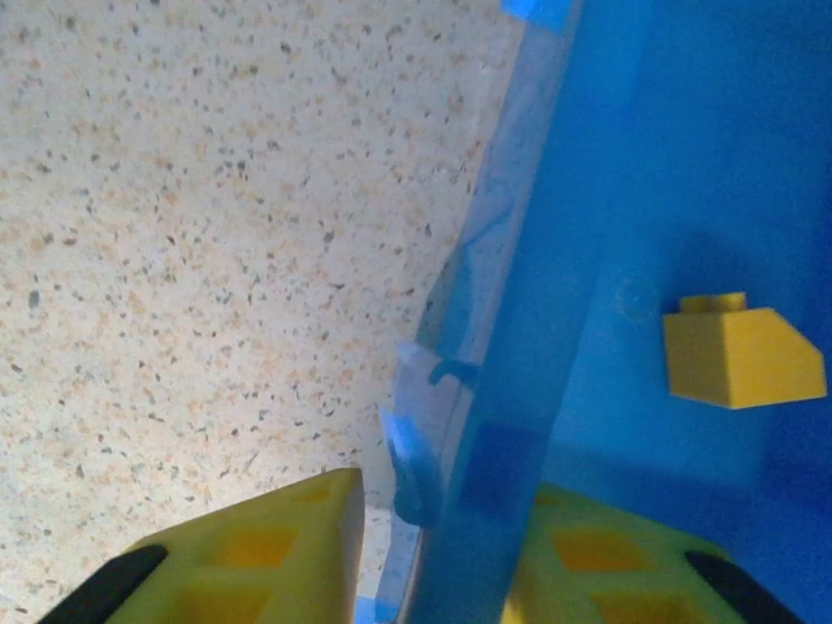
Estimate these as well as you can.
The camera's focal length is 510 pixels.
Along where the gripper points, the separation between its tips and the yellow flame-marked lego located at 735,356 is 2.4 in.
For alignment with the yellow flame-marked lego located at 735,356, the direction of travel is right.
